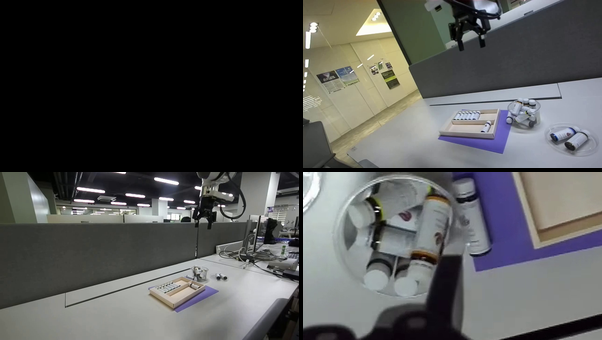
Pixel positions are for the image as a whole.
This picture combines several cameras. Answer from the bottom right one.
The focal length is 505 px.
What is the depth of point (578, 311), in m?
0.578
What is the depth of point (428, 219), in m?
0.449
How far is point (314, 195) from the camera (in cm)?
49.1
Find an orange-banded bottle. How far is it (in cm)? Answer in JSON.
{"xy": [430, 230], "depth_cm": 44.5}
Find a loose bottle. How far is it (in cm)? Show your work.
Pixel: (474, 218)
Edges: (462, 178), (480, 255)
Apparent size = √((480 - 462)² + (255 - 178)²) = 79 px
Actual size ≈ 8.2 cm
Depth = focal length × actual size / apparent size = 505 × 8.2 / 79 = 52.4 cm
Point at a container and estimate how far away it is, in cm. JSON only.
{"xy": [351, 245], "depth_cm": 45.7}
